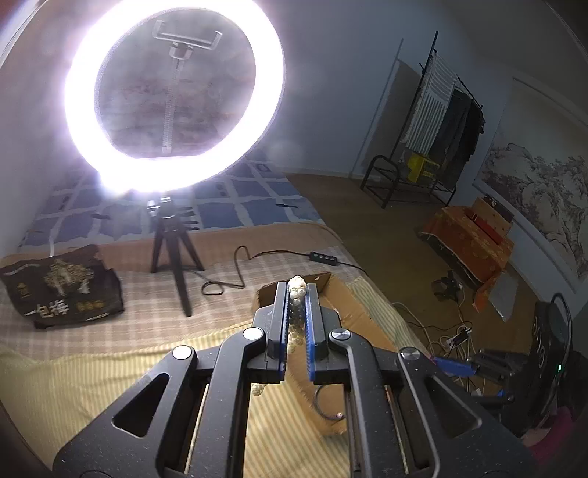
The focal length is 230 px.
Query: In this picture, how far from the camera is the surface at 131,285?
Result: ~13.4in
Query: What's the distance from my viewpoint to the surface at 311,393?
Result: ~11.1in
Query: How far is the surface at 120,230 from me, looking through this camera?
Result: ~17.3in
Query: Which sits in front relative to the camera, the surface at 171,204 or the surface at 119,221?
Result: the surface at 171,204
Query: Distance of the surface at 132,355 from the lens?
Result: ~9.5in
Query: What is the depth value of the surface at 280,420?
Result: ~9.5in
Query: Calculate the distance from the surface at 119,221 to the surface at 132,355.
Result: ~14.5in
